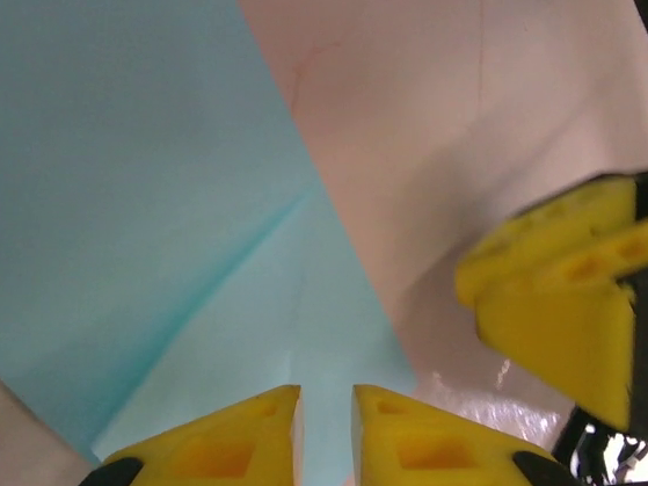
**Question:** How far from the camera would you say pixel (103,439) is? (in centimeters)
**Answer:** Close to 11.0 centimeters.

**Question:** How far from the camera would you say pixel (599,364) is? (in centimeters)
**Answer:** Close to 10.4 centimeters.

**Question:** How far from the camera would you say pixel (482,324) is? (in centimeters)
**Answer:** Close to 12.6 centimeters.

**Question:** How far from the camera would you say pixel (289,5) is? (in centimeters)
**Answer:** Close to 13.6 centimeters.

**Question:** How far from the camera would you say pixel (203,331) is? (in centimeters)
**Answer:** Close to 12.5 centimeters.

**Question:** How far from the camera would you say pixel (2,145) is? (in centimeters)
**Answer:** Close to 9.2 centimeters.

